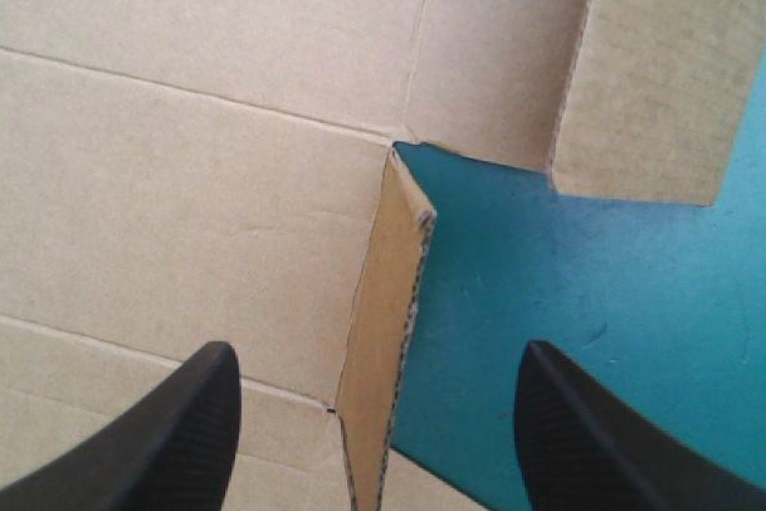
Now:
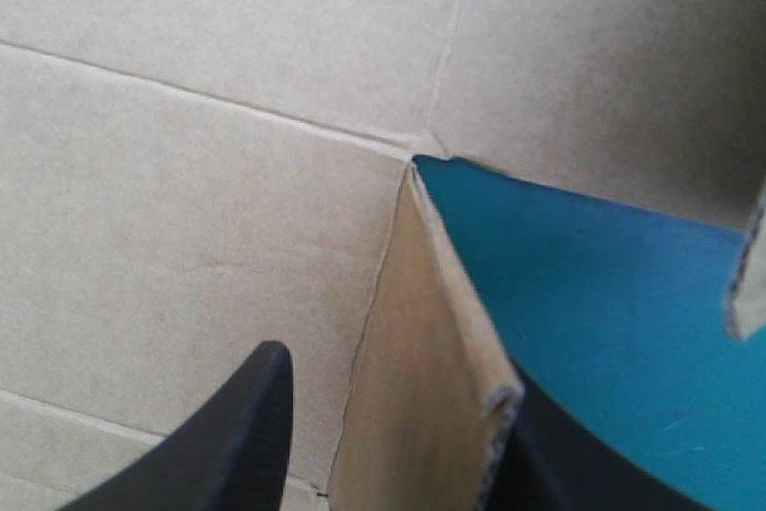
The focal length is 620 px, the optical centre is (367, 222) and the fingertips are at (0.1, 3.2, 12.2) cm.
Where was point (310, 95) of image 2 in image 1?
[321, 101]
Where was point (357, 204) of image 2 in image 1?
[355, 179]
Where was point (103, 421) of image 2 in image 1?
[164, 358]
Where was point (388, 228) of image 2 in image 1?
[377, 196]
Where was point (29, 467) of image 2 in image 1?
[102, 401]
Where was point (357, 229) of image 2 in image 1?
[355, 198]
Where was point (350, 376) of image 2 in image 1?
[351, 312]
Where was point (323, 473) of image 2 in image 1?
[332, 392]
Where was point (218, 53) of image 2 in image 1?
[257, 75]
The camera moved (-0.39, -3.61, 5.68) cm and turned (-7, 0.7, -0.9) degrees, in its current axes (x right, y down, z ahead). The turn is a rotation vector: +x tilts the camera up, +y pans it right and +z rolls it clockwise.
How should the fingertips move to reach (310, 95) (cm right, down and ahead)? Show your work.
Match in image 1: (321, 101)
Lens distortion: small
Without the rotation = (321, 101) rotated by (7, -0.7, 0.9) degrees = (314, 19)
Disparity in y = 19 - 95 = -76 px
Pixels from centre = 19 - 222 = -203 px
Depth = (focal length × move down - pixels from centre × move ahead) / disparity = (620 × (-3.61) - (-203) × 5.68) / (-76) = (-2238.2 - (-1153.04)) / (-76) = -1085.16 / (-76) = 14.3 cm
Right of the camera = (x - centre x) × depth / focal length = (310 - 367) × 14.3 / 620 = -1.3 cm
Down from the camera = (y - centre y) × depth / focal length = (95 - 222) × 14.3 / 620 = -2.9 cm
Offset = (right, down, depth) - fingertips = (-1.3, -2.9, 14.3) - (0.1, 3.2, 12.2) = (-1.4, -6.1, 2.1) cm
Between the fingers? no
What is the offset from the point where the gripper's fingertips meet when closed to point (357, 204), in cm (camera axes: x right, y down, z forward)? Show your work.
Match in image 1: (355, 179)
Lens distortion: small
Without the rotation = (355, 179) rotated by (7, -0.7, 0.9) degrees = (348, 102)
Disparity in y = 102 - 204 = -102 px
Pixels from centre = 102 - 222 = -120 px
Depth = (focal length × move down - pixels from centre × move ahead) / disparity = (620 × (-3.61) - (-120) × 5.68) / (-102) = (-2238.2 - (-681.6)) / (-102) = -1556.6 / (-102) = 15.3 cm
Right of the camera = (x - centre x) × depth / focal length = (357 - 367) × 15.3 / 620 = -0.2 cm
Down from the camera = (y - centre y) × depth / focal length = (204 - 222) × 15.3 / 620 = -0.4 cm
Offset = (right, down, depth) - fingertips = (-0.2, -0.4, 15.3) - (0.1, 3.2, 12.2) = (-0.3, -3.6, 3.1) cm
Between the fingers? no
